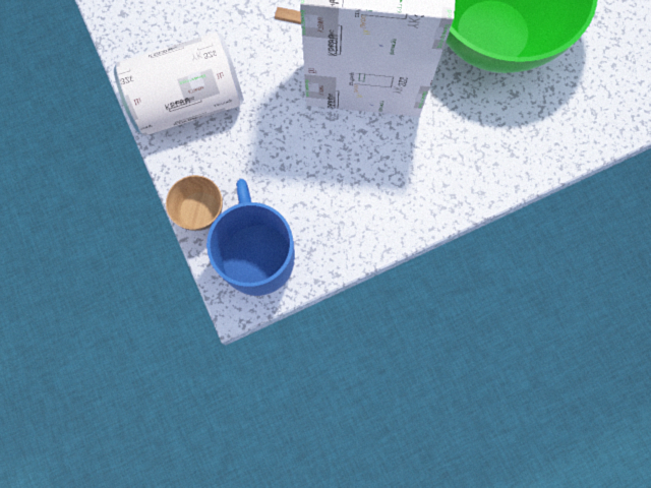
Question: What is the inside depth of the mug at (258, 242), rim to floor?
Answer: 0.06 m

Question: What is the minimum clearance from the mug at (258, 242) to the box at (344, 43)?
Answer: 0.11 m

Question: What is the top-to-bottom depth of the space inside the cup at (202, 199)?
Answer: 0.03 m

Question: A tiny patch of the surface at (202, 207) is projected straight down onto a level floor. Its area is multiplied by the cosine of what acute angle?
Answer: 0 deg

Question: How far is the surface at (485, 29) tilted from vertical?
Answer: 90 deg

